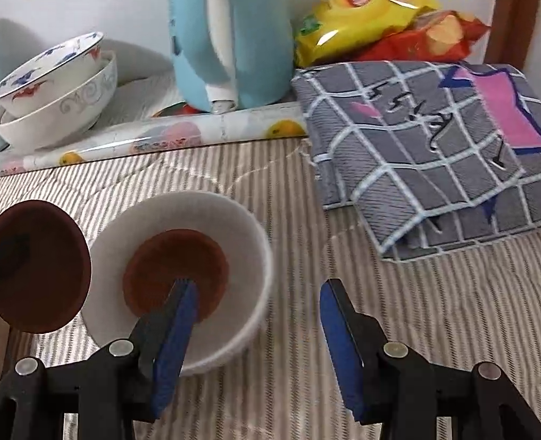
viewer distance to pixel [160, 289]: 207 millimeters
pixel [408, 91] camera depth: 258 millimeters
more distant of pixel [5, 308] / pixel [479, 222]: pixel [479, 222]
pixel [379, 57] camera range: 325 millimeters
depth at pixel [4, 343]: 196 millimeters
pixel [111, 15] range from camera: 364 millimeters
